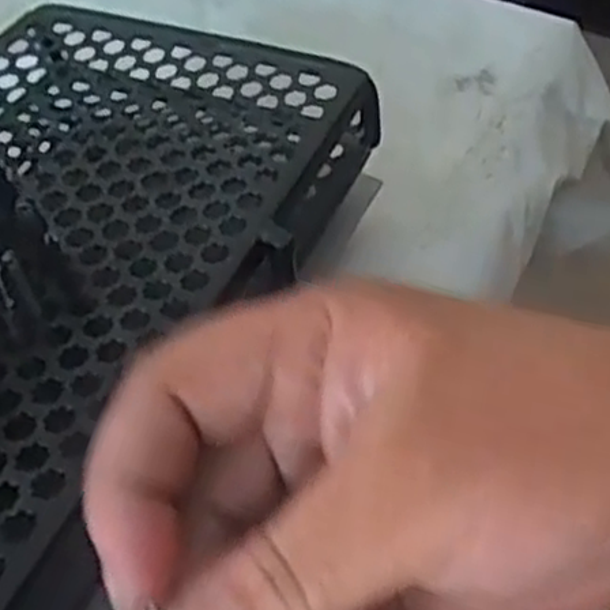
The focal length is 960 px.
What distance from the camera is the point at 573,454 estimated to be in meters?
0.18

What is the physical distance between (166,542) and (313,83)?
199mm

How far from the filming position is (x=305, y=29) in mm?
492

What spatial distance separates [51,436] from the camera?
26.2 cm

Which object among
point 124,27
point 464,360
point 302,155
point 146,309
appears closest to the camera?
point 464,360

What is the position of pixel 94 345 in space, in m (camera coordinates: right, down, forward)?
(-0.058, 0.011, 0.280)

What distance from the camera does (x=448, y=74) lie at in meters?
0.46

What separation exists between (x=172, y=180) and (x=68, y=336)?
6.6cm

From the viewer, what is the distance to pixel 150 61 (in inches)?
14.29

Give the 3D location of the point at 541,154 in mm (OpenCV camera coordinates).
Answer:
(109, -70, 434)

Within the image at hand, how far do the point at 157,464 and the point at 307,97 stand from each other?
0.18 meters

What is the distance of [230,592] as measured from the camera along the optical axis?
0.19 metres

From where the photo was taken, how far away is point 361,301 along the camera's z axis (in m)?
0.20

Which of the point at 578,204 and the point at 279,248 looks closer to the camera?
the point at 279,248

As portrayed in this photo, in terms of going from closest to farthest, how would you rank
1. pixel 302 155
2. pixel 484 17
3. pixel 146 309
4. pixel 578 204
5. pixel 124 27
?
pixel 146 309 < pixel 302 155 < pixel 124 27 < pixel 484 17 < pixel 578 204

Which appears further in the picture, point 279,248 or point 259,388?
point 279,248

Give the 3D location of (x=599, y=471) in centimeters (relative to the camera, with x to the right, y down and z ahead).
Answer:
(5.7, 3.2, 18.3)

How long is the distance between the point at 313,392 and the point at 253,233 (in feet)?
0.36

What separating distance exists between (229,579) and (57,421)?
95 millimetres

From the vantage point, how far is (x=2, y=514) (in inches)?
9.77

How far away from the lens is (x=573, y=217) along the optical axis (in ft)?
1.77

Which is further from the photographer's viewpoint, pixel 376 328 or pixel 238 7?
pixel 238 7

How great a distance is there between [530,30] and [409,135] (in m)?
0.11
